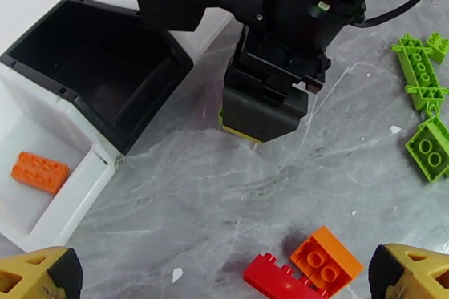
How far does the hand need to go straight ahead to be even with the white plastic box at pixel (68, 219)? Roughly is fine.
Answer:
4 inches
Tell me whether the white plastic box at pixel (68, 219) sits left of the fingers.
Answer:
yep
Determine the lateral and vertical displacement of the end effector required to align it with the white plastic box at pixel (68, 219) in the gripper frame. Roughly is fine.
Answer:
5 inches to the left / 4 inches down
